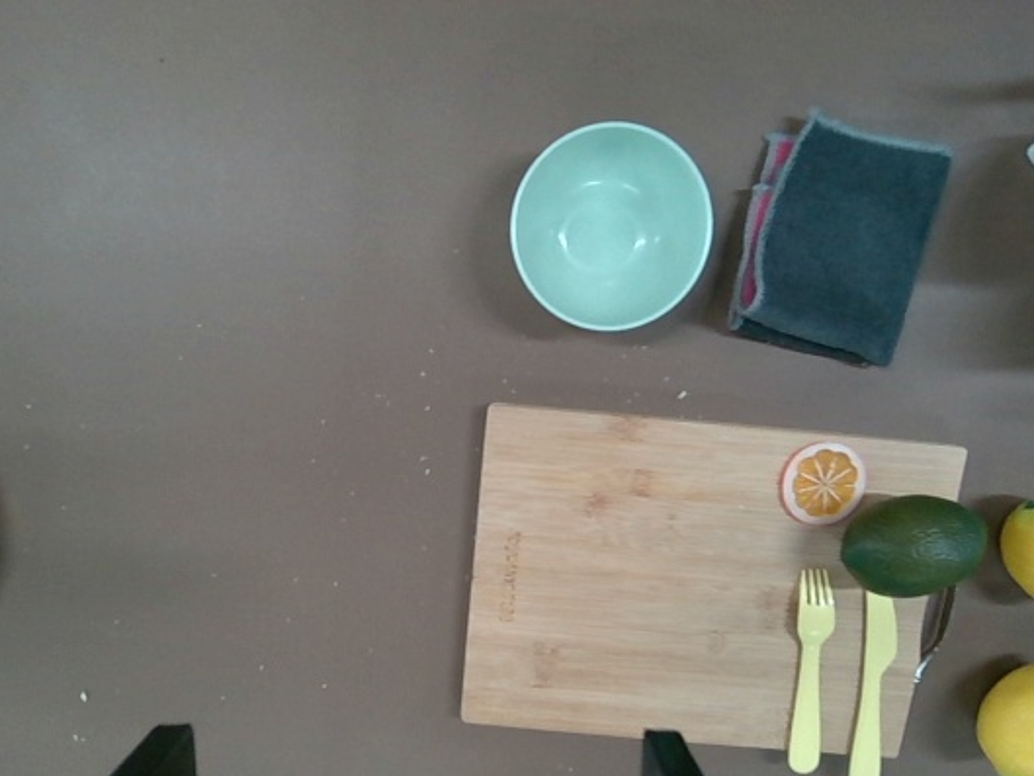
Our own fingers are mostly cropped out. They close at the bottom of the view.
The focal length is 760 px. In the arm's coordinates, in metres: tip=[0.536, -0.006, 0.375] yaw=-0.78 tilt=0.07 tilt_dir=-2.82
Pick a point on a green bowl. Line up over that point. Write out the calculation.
Green bowl: pixel (612, 219)
Going straight down, the gripper lands at: (473, 460)
Offset right in the image ≈ 0.092 m
Offset up in the image ≈ 0.160 m
Image right, in the arm's axes = (cos(yaw), sin(yaw)) = (cos(-0.78), sin(-0.78)) = (0.711, -0.703)
Image up, in the arm's axes = (-sin(yaw), cos(yaw)) = (0.703, 0.711)
Move = offset right × image right + offset up × image up = 0.092 × (0.711, -0.703) + 0.160 × (0.703, 0.711) = (0.178, 0.049) m
Goal = tip + move = (0.536, -0.006) + (0.178, 0.049) = (0.714, 0.043) m
Distance to move = √(0.178² + 0.049²) = 0.185 m
Lined up already (within 0.02 m)? 0.185 ≥ 0.02, so no
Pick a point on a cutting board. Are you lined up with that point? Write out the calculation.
Cutting board: pixel (642, 556)
Going straight down, the gripper lands at: (473, 460)
Offset right in the image ≈ 0.118 m
Offset up in the image ≈ -0.066 m
Image right, in the arm's axes = (cos(yaw), sin(yaw)) = (cos(-0.78), sin(-0.78)) = (0.711, -0.703)
Image up, in the arm's axes = (-sin(yaw), cos(yaw)) = (0.703, 0.711)
Move = offset right × image right + offset up × image up = 0.118 × (0.711, -0.703) + (-0.066) × (0.703, 0.711) = (0.037, -0.130) m
Goal = tip + move = (0.536, -0.006) + (0.037, -0.130) = (0.573, -0.136) m
Distance to move = √(0.037² + (-0.130)²) = 0.135 m
Lined up (within 0.02 m)? 0.135 ≥ 0.02, so no
